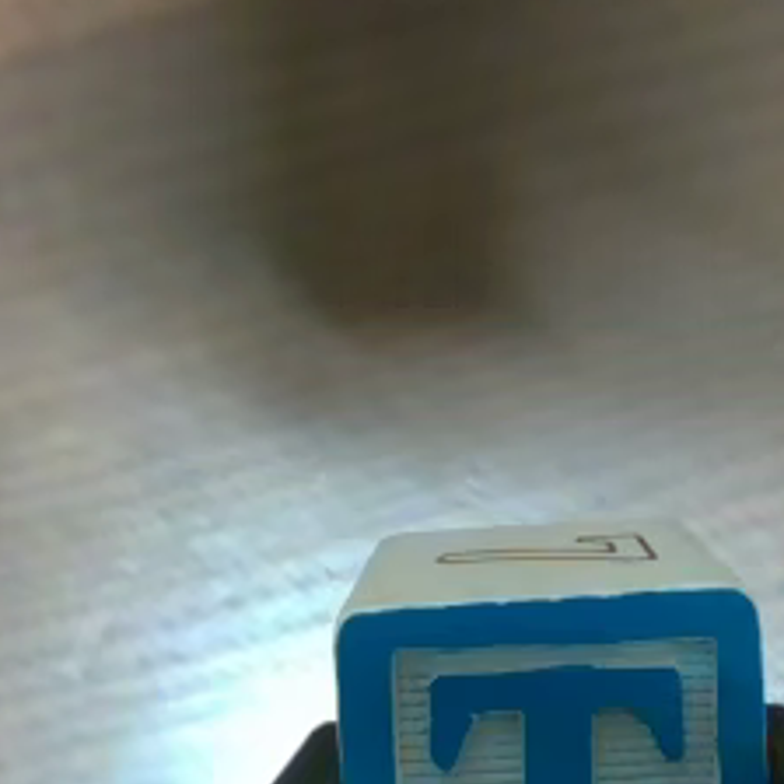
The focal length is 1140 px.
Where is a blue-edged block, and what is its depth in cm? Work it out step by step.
Location: (554, 705)
Endpoints: (346, 776), (765, 755)
Size in pixels = sqrt((765 - 346)**2 + (776 - 755)**2) = 420 px
Physical size ~ 3.0 cm
Depth = focal length * physical size / size in pixels = 1140 * 3.0 / 420 = 8.1 cm
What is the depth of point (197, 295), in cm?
16.0
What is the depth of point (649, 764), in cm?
8.0
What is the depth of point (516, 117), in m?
0.16
